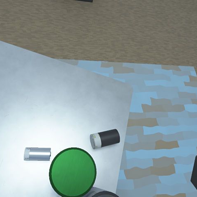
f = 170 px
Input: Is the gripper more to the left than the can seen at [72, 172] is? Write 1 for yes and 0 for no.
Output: 0
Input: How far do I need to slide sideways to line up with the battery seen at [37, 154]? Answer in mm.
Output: 113 mm to the left.
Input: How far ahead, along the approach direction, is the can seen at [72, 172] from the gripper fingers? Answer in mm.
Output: 153 mm.
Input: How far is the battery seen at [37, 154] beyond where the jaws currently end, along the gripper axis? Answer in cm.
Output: 22.8 cm.
